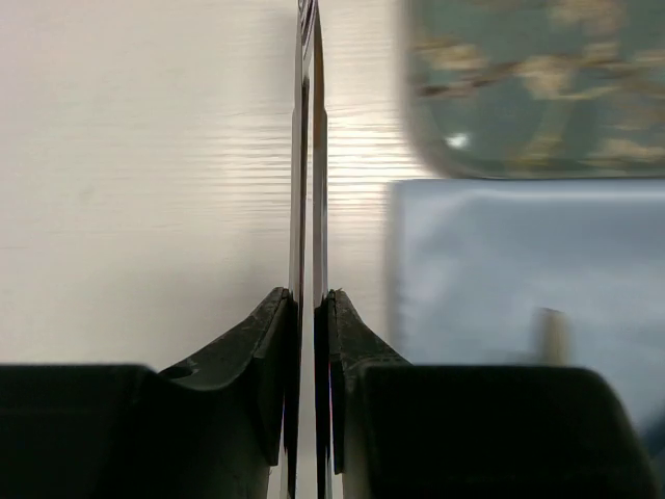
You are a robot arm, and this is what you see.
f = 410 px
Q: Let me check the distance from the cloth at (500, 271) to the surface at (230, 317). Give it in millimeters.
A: Around 149 mm.
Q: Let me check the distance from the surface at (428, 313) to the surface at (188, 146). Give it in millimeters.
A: Around 155 mm.
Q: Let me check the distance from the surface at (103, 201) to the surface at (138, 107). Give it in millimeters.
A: Around 53 mm.
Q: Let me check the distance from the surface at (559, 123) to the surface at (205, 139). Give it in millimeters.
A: Around 191 mm.
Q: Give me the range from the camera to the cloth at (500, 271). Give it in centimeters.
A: Close to 22.0 cm.
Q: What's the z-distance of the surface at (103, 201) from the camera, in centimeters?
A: 21.5 cm or so.
